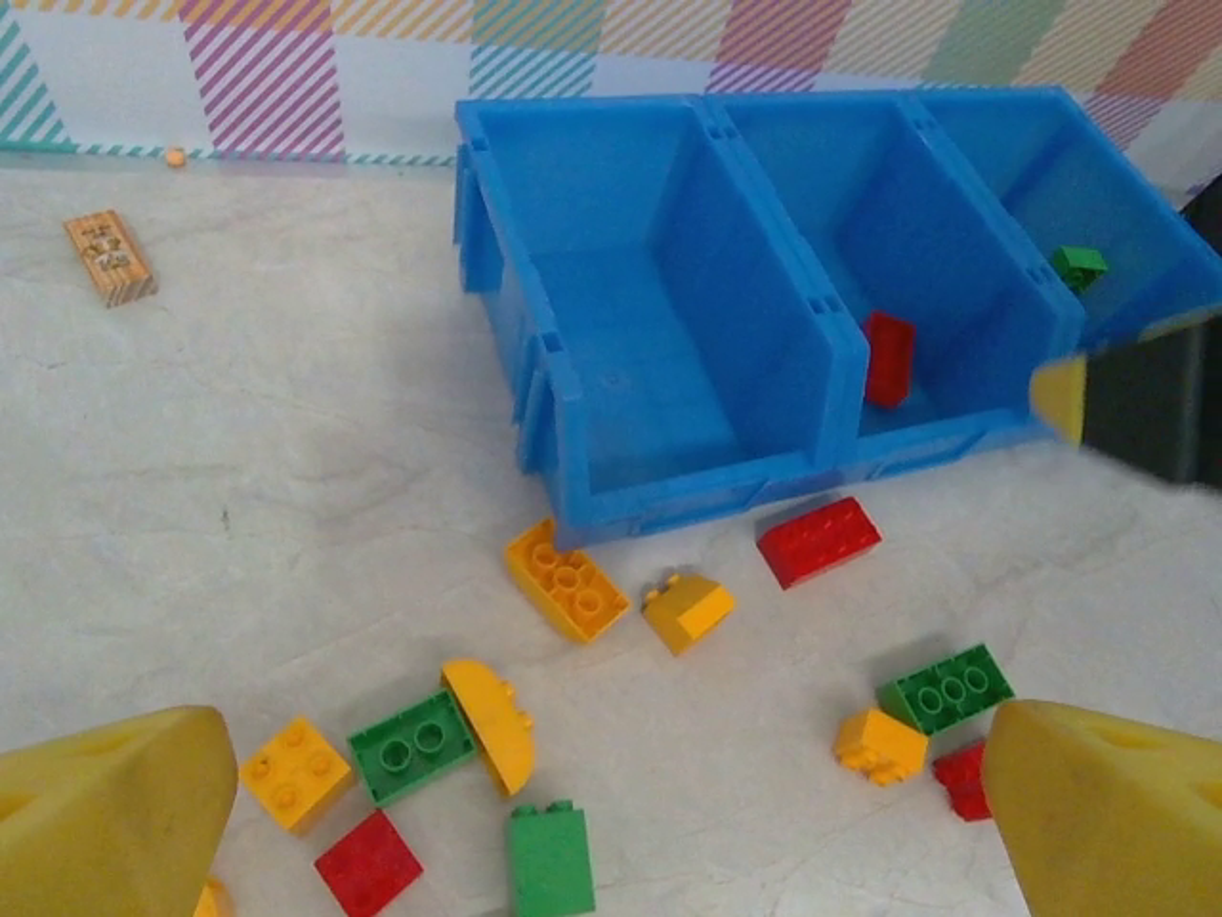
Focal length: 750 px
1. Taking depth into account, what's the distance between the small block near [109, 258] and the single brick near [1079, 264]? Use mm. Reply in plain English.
The actual distance between the small block near [109, 258] and the single brick near [1079, 264] is close to 628 mm.
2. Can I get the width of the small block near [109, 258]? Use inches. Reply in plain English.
The true width of the small block near [109, 258] is 1.2 in.
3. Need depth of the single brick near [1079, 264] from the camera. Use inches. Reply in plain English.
The single brick near [1079, 264] has a depth from the camera of 20.6 in.
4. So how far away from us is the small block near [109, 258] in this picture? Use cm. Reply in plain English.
The small block near [109, 258] has a depth from the camera of 42.8 cm.
